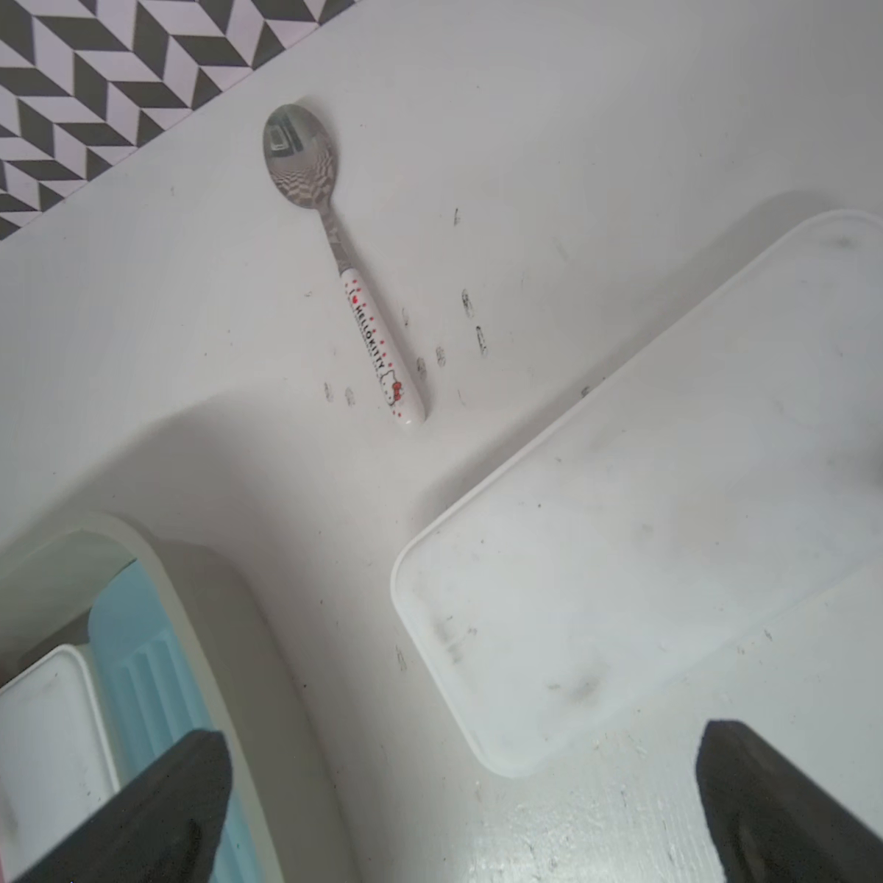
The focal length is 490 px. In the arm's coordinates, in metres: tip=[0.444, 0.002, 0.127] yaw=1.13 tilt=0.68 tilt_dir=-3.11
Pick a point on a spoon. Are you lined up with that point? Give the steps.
Spoon: at (352, 286)
Where the gripper would land if lowered straight down: (522, 641)
Gap right in the image: about -0.082 m
Gap up in the image: about 0.146 m
Image right, in the arm's axes = (cos(yaw), sin(yaw)) = (cos(1.13), sin(1.13)) = (0.427, 0.904)
Image up, in the arm's axes = (-sin(yaw), cos(yaw)) = (-0.904, 0.427)
Move = gap right * image right + gap up * image up = -0.082 * (0.427, 0.904) + 0.146 * (-0.904, 0.427) = (-0.167, -0.012) m
Goal = tip + move = (0.444, 0.002) + (-0.167, -0.012) = (0.277, -0.010) m
Length of the move = sqrt((-0.167)^2 + (-0.012)^2) = 0.167 m
Lined up (within 0.02 m)? 0.167 >= 0.02, so no
